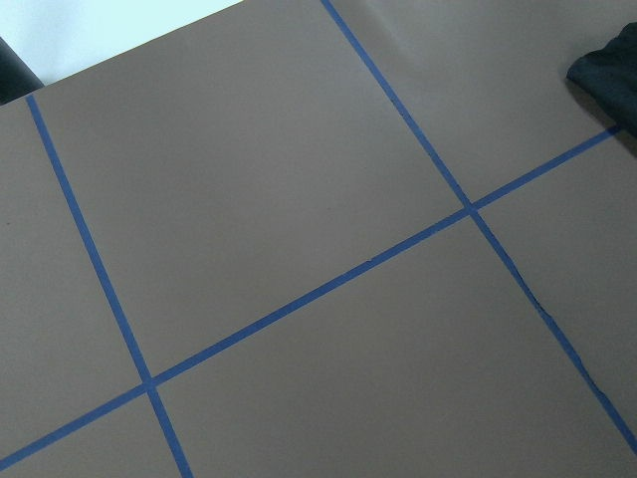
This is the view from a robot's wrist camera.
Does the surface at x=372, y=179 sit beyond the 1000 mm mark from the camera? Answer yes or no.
no
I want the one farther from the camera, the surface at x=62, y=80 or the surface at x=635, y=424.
the surface at x=62, y=80
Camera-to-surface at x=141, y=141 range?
approximately 566 mm
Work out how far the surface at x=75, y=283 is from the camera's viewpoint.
approximately 515 mm
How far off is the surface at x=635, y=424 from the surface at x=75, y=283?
approximately 613 mm
